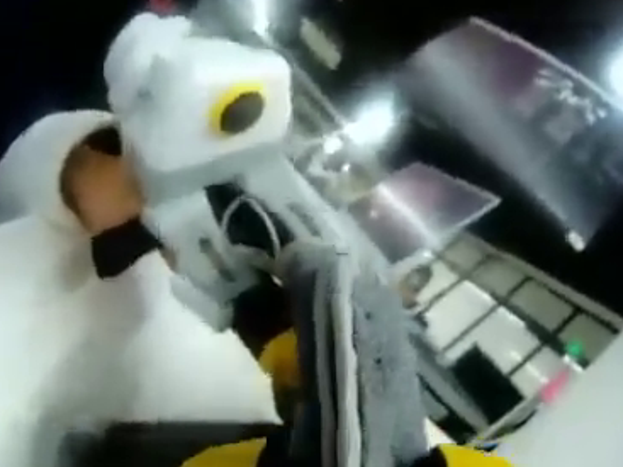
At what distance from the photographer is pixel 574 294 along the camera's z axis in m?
3.298

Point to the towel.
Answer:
(362, 421)

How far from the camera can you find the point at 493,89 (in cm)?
66.9

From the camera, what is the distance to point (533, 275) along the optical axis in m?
3.975

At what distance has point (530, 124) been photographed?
0.599m

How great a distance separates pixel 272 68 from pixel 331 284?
0.095 m

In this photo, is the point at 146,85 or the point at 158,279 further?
the point at 158,279

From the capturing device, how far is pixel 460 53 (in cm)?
74.7

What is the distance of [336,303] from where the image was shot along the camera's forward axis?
0.103m

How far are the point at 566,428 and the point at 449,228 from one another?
2470mm

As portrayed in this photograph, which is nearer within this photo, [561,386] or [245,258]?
[245,258]

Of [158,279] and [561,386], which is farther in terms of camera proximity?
[561,386]

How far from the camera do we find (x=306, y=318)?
0.353 feet

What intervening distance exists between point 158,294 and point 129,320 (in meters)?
0.052

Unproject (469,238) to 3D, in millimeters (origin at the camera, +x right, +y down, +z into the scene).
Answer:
(2520, 37, 5395)

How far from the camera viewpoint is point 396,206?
72.8cm

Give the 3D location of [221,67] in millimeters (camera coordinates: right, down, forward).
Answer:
(-36, -66, 129)

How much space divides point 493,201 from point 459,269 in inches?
195.91
